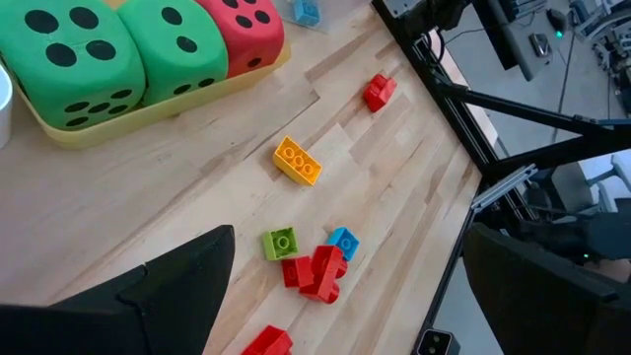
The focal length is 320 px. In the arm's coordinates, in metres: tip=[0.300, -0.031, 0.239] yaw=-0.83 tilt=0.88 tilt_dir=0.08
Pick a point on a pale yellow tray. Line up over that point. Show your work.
Pale yellow tray: pixel (148, 112)
Where the gripper would land: (171, 264)
Gap right in the picture ≈ -0.044 m
Gap up in the picture ≈ 0.134 m
Picture right, in the arm's axes = (cos(yaw), sin(yaw)) = (cos(-0.83), sin(-0.83)) = (0.675, -0.738)
Picture up, in the arm's axes = (-sin(yaw), cos(yaw)) = (0.738, 0.675)
Move = gap right · picture right + gap up · picture up = -0.044 · (0.675, -0.738) + 0.134 · (0.738, 0.675) = (0.069, 0.123) m
New position = tip + move = (0.300, -0.031) + (0.069, 0.123) = (0.369, 0.092) m
Length of the move = √(0.069² + 0.123²) = 0.141 m
Lined up before moving (within 0.02 m)? 0.141 ≥ 0.02, so no
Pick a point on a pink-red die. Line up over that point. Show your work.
Pink-red die: pixel (242, 29)
Where the gripper would land: (171, 264)
Gap right in the picture ≈ 0.017 m
Gap up in the picture ≈ 0.220 m
Picture right, in the arm's axes = (cos(yaw), sin(yaw)) = (cos(-0.83), sin(-0.83)) = (0.675, -0.738)
Picture up, in the arm's axes = (-sin(yaw), cos(yaw)) = (0.738, 0.675)
Move = gap right · picture right + gap up · picture up = 0.017 · (0.675, -0.738) + 0.220 · (0.738, 0.675) = (0.174, 0.136) m
New position = tip + move = (0.300, -0.031) + (0.174, 0.136) = (0.474, 0.105) m
Length of the move = √(0.174² + 0.136²) = 0.221 m
Lined up before moving (within 0.02 m)? 0.221 ≥ 0.02, so no
